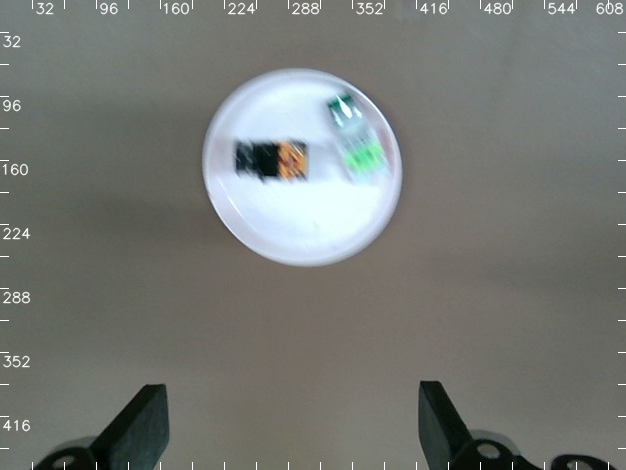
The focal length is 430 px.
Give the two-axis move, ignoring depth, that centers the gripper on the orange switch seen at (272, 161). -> left by 1.4 in and up by 4.2 in
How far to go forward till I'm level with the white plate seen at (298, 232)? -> approximately 11.1 in
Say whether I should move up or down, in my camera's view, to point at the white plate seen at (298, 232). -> up
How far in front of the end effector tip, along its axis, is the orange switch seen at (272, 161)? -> approximately 9.2 in
